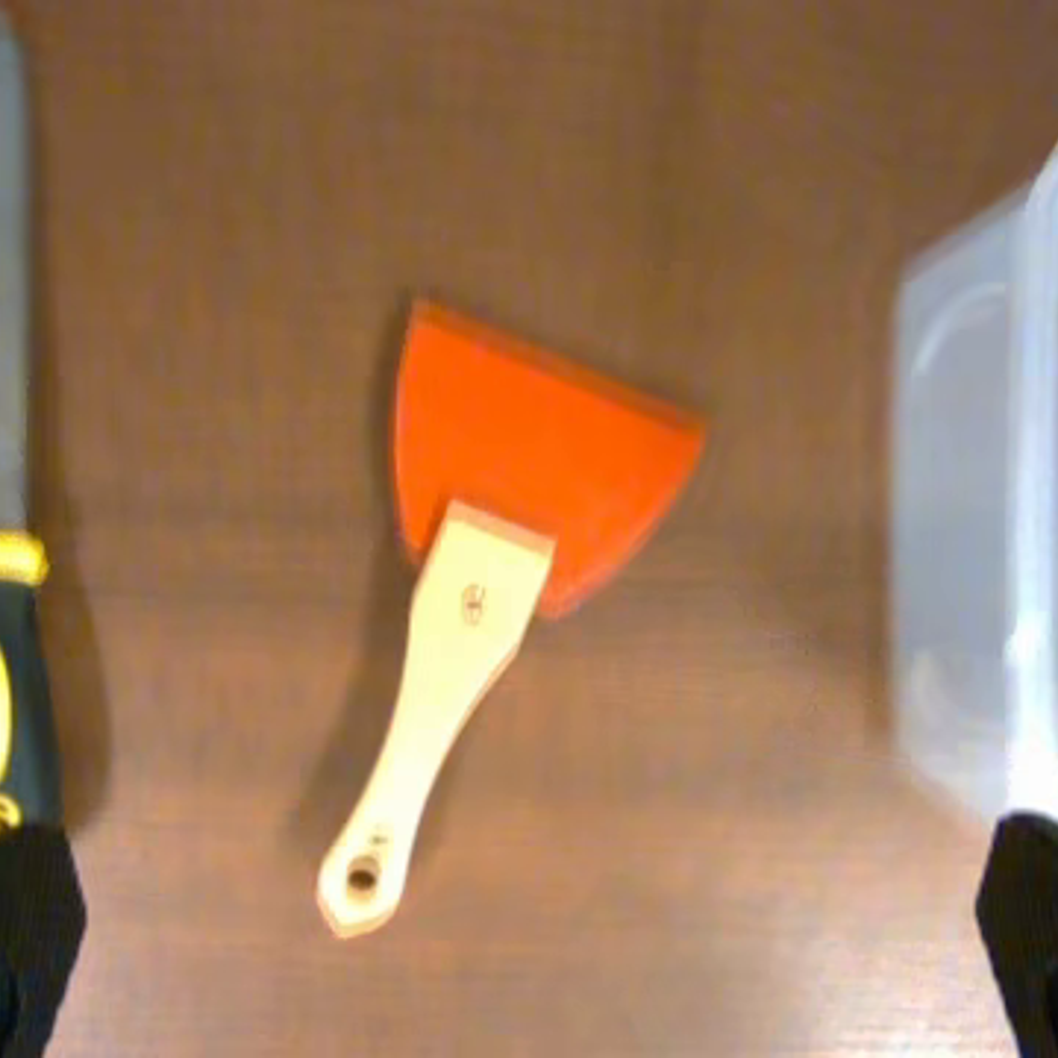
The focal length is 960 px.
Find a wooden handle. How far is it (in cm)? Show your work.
Pixel: (486, 568)
Endpoints: (339, 936), (504, 524)
Size in pixels = sqrt((504 - 339)^2 + (936 - 524)^2) = 444 px
Physical size: about 13.4 cm
Depth = focal length * physical size / size in pixels = 960 * 13.4 / 444 = 29.0 cm
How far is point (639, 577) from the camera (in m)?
0.303
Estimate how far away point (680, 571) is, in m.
0.304
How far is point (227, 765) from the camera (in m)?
0.294
